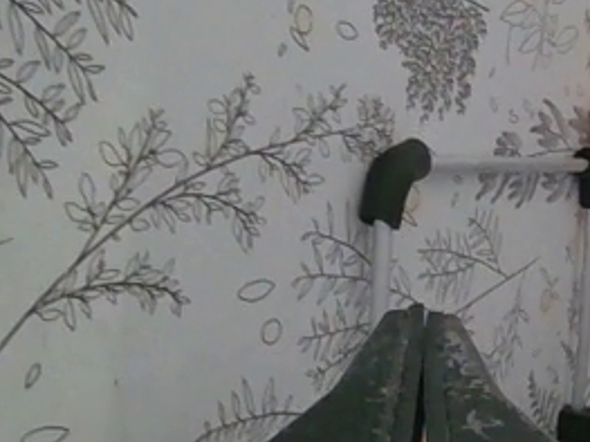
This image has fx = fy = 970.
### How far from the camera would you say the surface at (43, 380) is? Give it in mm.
164mm

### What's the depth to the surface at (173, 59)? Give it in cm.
17.9cm

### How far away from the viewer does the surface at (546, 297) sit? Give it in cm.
33.5cm

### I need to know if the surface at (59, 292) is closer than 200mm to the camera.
yes

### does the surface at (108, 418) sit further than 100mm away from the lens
yes

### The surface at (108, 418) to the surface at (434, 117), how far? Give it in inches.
4.9in

